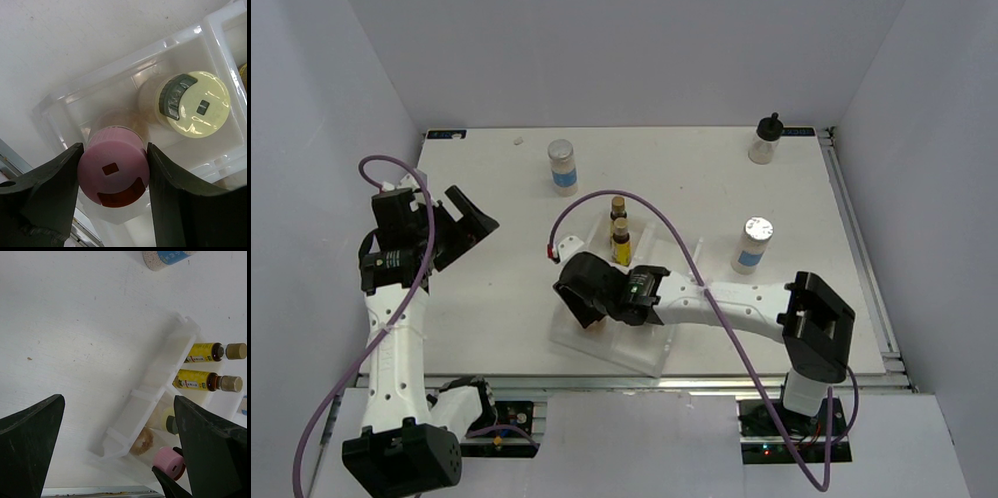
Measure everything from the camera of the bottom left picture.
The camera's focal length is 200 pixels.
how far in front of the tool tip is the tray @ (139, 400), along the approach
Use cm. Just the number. 13
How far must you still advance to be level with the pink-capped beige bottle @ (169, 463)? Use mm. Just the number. 16
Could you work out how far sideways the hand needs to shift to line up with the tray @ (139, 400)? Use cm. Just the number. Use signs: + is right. 3
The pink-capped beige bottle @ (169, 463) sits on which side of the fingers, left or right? right
